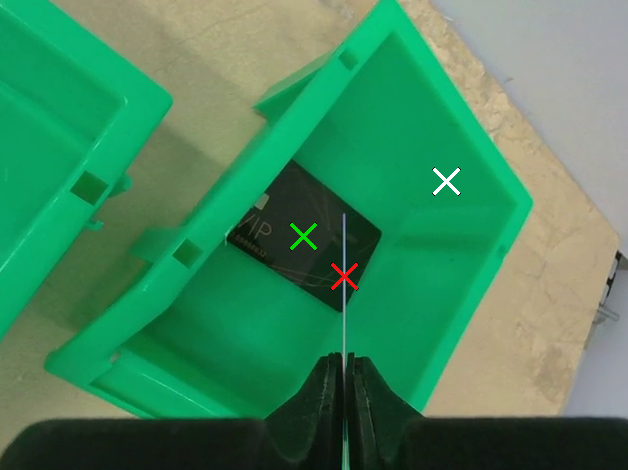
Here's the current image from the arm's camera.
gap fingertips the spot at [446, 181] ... 0.132m
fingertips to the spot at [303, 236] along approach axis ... 0.105m
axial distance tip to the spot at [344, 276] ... 0.102m
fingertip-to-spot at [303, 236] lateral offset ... 0.022m left
